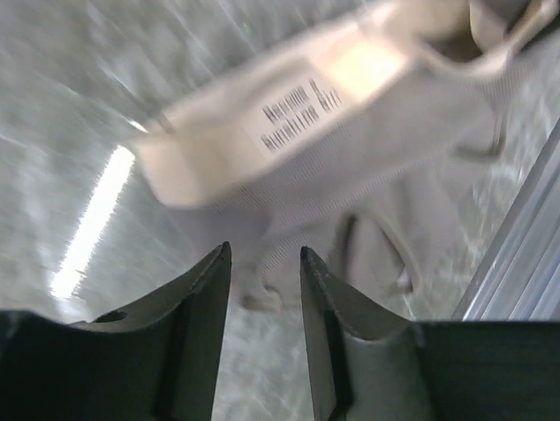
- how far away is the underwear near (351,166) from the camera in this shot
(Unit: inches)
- 9.0 inches.
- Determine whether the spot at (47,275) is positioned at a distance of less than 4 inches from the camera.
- No.
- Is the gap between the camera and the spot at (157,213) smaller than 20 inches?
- Yes.
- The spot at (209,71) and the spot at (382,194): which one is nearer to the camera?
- The spot at (209,71).
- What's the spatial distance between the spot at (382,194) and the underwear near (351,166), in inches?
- 1.2 inches.
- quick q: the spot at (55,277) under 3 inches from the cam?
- No.
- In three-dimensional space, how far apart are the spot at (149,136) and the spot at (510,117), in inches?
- 10.1 inches.
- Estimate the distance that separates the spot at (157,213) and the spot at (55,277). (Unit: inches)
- 2.6 inches.
